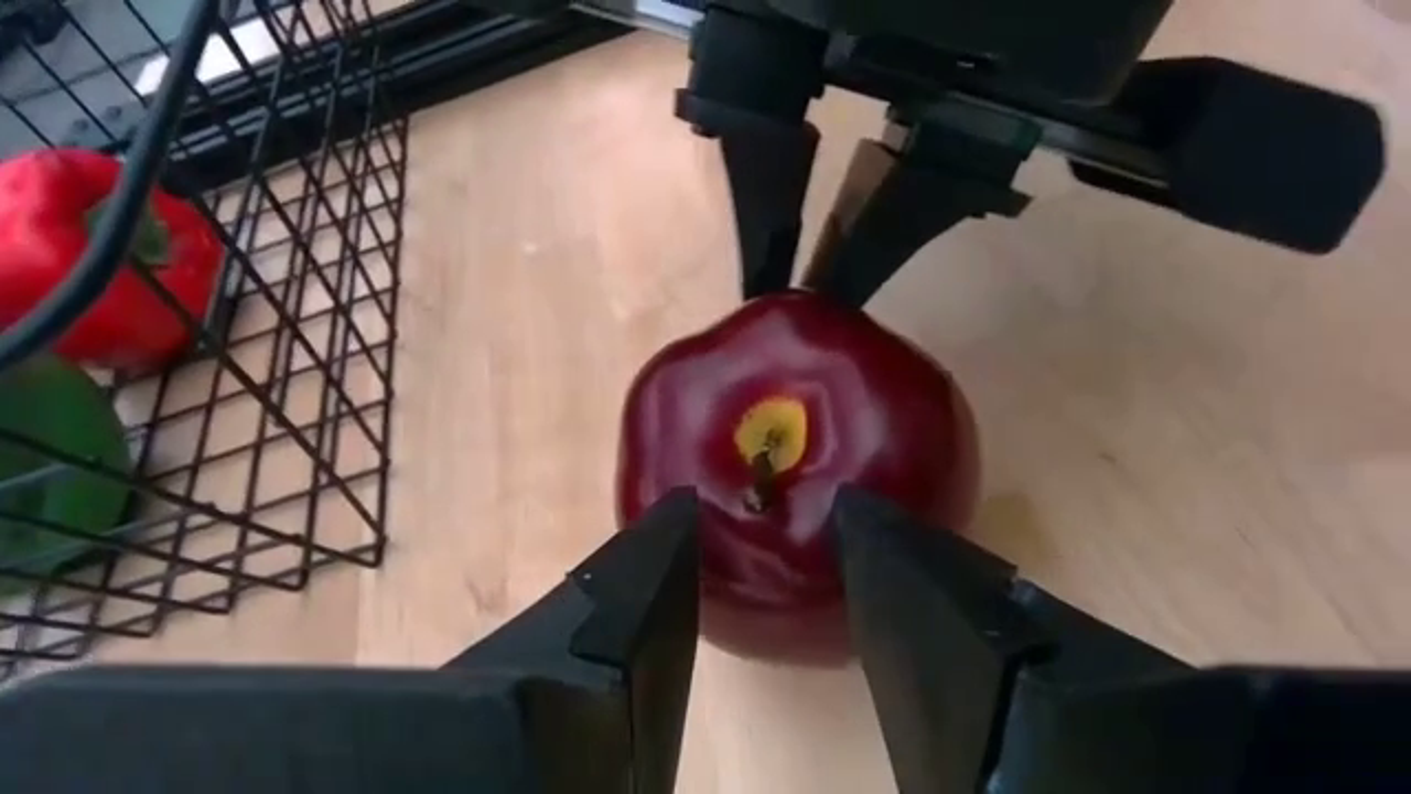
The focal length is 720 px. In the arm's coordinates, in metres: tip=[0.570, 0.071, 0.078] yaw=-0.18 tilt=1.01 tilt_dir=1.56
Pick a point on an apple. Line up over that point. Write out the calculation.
Apple: pixel (785, 406)
Going straight down, the gripper lands at: (781, 539)
Offset right in the picture ≈ 0.003 m
Offset up in the picture ≈ 0.022 m
Picture right, in the arm's axes = (cos(yaw), sin(yaw)) = (cos(-0.18), sin(-0.18)) = (0.984, -0.179)
Picture up, in the arm's axes = (-sin(yaw), cos(yaw)) = (0.179, 0.984)
Move = offset right × picture right + offset up × picture up = 0.003 × (0.984, -0.179) + 0.022 × (0.179, 0.984) = (0.007, 0.021) m
Target = tip + move = (0.570, 0.071) + (0.007, 0.021) = (0.577, 0.092) m
Length of the move = √(0.007² + 0.021²) = 0.022 m
Lined up before moving (within 0.02 m)? 0.022 ≥ 0.02, so no
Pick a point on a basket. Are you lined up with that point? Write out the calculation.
Basket: pixel (261, 440)
Going straight down, the gripper lands at: (781, 539)
Offset right in the picture ≈ -0.193 m
Offset up in the picture ≈ 0.090 m
Picture right, in the arm's axes = (cos(yaw), sin(yaw)) = (cos(-0.18), sin(-0.18)) = (0.984, -0.179)
Picture up, in the arm's axes = (-sin(yaw), cos(yaw)) = (0.179, 0.984)
Move = offset right × picture right + offset up × picture up = -0.193 × (0.984, -0.179) + 0.090 × (0.179, 0.984) = (-0.174, 0.123) m
Target = tip + move = (0.570, 0.071) + (-0.174, 0.123) = (0.396, 0.194) m
Length of the move = √((-0.174)² + 0.123²) = 0.213 m
Lined up (within 0.02 m)? 0.213 ≥ 0.02, so no
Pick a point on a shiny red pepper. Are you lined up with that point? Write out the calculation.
Shiny red pepper: pixel (128, 331)
Going straight down, the gripper lands at: (781, 539)
Offset right in the picture ≈ -0.240 m
Offset up in the picture ≈ 0.125 m
Picture right, in the arm's axes = (cos(yaw), sin(yaw)) = (cos(-0.18), sin(-0.18)) = (0.984, -0.179)
Picture up, in the arm's axes = (-sin(yaw), cos(yaw)) = (0.179, 0.984)
Move = offset right × picture right + offset up × picture up = -0.240 × (0.984, -0.179) + 0.125 × (0.179, 0.984) = (-0.214, 0.166) m
Target = tip + move = (0.570, 0.071) + (-0.214, 0.166) = (0.356, 0.237) m
Length of the move = √((-0.214)² + 0.166²) = 0.271 m
Lined up (within 0.02 m)? 0.271 ≥ 0.02, so no
